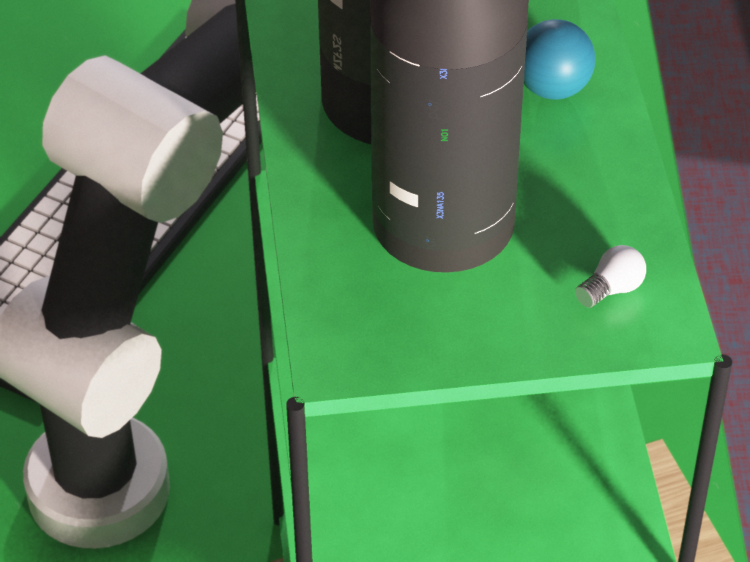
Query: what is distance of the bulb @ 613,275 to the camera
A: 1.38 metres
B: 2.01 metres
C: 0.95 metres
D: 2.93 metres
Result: C: 0.95 metres
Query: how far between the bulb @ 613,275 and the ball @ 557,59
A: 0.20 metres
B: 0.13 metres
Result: B: 0.13 metres
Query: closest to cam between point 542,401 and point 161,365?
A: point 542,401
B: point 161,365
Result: A: point 542,401
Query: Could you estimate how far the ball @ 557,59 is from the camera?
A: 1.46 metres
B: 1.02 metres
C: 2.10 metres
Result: B: 1.02 metres
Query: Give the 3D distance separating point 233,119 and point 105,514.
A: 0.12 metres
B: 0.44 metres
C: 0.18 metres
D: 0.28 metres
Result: B: 0.44 metres
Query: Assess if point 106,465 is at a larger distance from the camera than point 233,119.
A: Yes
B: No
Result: B: No
